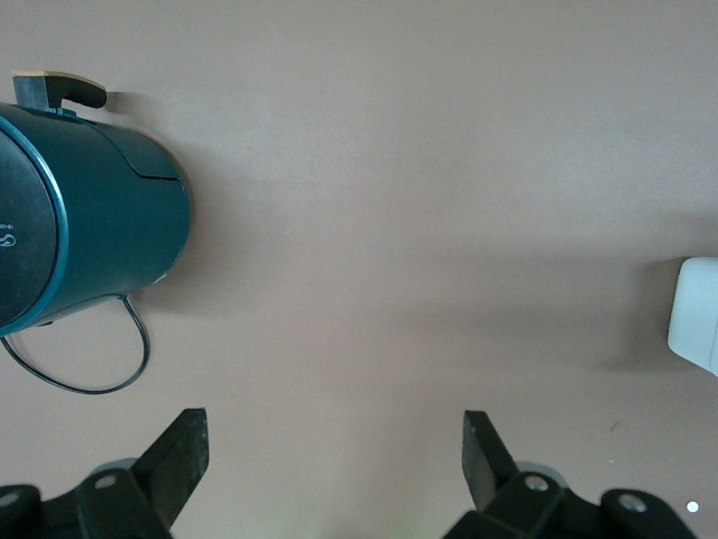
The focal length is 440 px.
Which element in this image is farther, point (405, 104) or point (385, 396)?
point (385, 396)

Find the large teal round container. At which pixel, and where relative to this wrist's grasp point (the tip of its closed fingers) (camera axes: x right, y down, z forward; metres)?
[84,212], offset (-0.244, -0.119, 0.230)

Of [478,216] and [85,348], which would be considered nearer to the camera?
[478,216]

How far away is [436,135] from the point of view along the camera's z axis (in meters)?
0.589

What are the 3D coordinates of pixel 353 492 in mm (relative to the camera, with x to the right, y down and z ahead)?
(-14, 346, 686)

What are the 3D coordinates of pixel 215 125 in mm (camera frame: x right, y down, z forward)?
(-202, -205, 596)

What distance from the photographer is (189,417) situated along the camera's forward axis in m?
0.139

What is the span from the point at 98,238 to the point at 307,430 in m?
0.413

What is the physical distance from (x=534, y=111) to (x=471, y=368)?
0.371 metres

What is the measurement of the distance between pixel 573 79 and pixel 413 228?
0.288m

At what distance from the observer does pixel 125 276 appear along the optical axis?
1.601 feet

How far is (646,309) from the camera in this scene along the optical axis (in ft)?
2.039

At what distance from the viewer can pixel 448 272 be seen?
2.038ft

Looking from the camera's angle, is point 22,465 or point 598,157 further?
point 22,465

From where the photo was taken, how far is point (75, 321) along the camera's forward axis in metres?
0.649

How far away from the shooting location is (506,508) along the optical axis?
0.315 feet

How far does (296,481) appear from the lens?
0.686m

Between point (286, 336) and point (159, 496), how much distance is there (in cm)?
52.9
